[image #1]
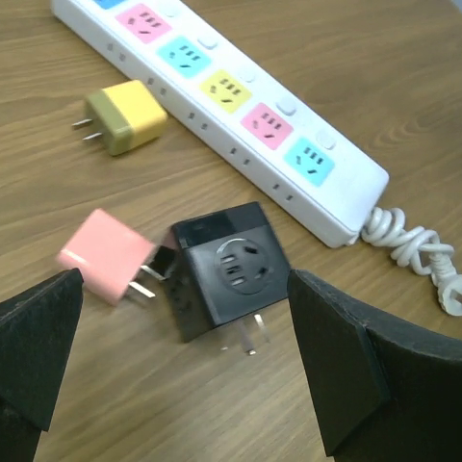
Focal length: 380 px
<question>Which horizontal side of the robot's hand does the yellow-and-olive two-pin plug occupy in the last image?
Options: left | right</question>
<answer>left</answer>
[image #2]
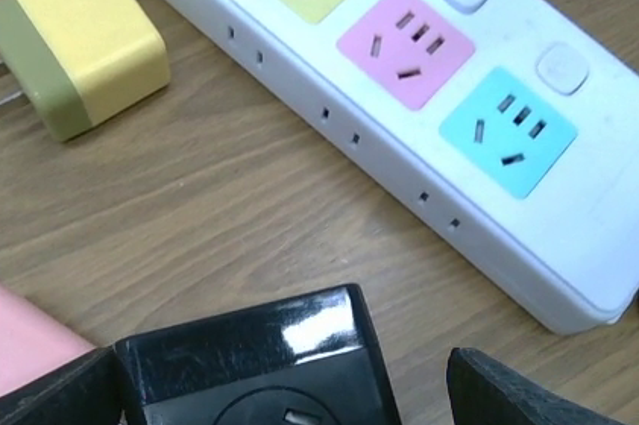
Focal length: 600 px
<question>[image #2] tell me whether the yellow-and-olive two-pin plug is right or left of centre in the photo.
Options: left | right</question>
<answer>left</answer>
